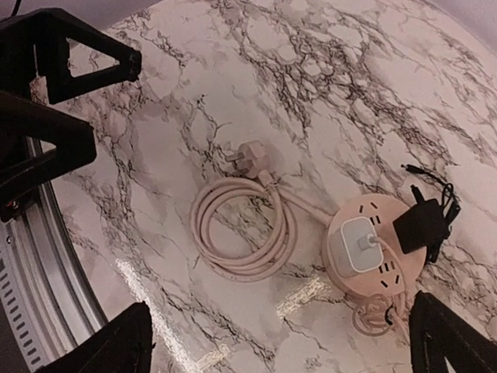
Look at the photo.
If the image were rotated by two quarter turns, would the black adapter located at column 418, row 226 sit on the left or right?
Left.

On a round trip from its current spot to the white charger located at column 363, row 243 and back, does the gripper's return leg head left in the camera view?
Yes.

Is there more horizontal room between the black adapter located at column 418, row 226 and the left edge of the photo than between it and the right edge?
Yes.

